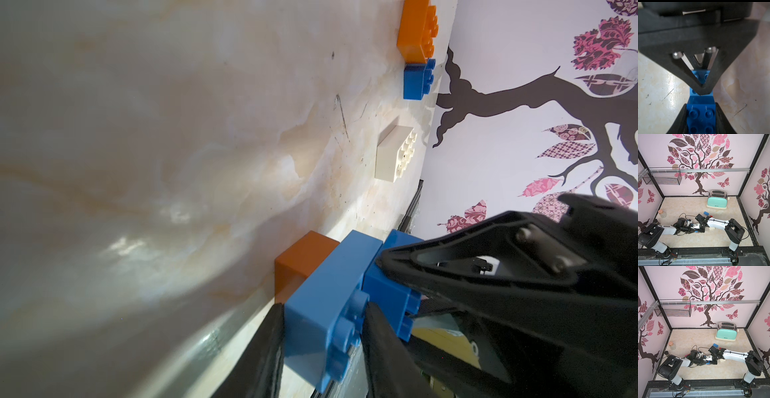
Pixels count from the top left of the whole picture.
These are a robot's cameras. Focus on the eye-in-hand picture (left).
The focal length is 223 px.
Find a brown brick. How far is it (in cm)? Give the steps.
Position in the image: (304, 262)
Edge pixels: (275, 286), (322, 234)
Span in the image = √((322 - 275)² + (286 - 234)²) = 70 px
True span ≈ 3.3 cm
Distance = focal length × true span / span in the image = 223 × 3.3 / 70 = 10.5 cm
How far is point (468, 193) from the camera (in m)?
0.623
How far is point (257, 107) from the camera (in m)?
0.073
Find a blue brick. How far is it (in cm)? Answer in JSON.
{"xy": [320, 300], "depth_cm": 8.2}
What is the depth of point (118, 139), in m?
0.045
